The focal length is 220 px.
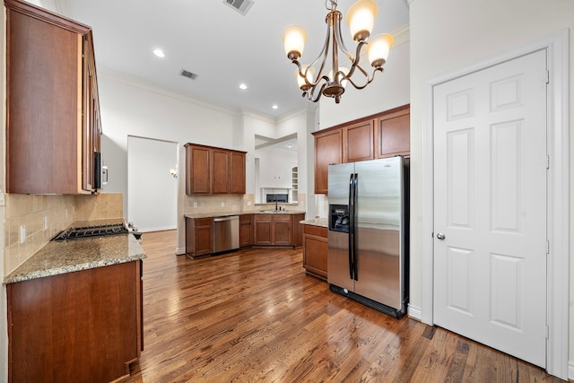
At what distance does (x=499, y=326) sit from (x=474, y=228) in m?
0.80

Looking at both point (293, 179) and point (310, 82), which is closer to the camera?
point (310, 82)

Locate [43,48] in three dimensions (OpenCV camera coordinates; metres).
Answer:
(-1.45, -0.85, 1.32)

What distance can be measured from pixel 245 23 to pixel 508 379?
4323 mm

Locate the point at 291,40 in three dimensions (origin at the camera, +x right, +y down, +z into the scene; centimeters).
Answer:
(4, -118, 174)

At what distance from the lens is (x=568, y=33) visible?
1.54m

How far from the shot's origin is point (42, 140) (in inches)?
51.8

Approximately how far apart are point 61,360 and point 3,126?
141cm

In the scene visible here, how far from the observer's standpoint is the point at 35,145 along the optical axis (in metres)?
1.30

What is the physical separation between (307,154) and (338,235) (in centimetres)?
300

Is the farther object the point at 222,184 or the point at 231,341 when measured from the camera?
the point at 222,184

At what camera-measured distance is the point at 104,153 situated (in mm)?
3994

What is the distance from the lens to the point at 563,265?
155 centimetres

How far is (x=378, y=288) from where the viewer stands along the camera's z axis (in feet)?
8.21

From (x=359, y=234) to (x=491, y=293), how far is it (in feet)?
4.00

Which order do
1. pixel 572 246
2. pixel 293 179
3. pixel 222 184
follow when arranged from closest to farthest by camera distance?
1. pixel 572 246
2. pixel 222 184
3. pixel 293 179

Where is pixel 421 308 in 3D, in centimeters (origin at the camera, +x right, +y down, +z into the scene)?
(138, 120, 227)

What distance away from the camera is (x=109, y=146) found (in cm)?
405

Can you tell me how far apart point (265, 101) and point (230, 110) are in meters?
1.05

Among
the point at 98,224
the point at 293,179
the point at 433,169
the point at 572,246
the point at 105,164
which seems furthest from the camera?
the point at 293,179

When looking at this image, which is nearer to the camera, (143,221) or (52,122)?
(52,122)

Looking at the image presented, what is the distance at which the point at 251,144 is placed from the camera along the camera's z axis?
585 centimetres

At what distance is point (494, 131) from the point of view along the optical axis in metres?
1.83
